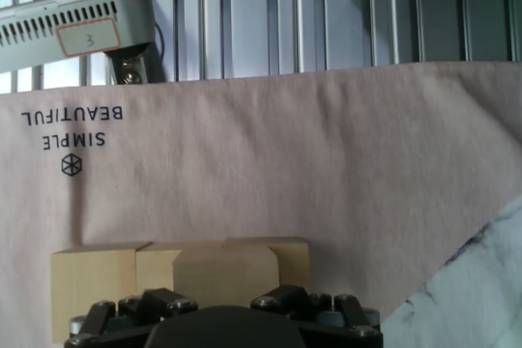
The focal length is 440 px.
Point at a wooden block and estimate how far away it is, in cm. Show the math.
Position in the image: (92, 269)
Edges: (52, 295), (136, 290)
Apparent size = sqrt((136 - 52)^2 + (295 - 290)^2) = 84 px
Real size ≈ 5.7 cm
Distance = focal length * real size / apparent size = 440 * 5.7 / 84 = 29.9 cm
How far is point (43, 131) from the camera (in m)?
0.362
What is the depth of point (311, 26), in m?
0.372
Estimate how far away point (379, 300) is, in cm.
35.3
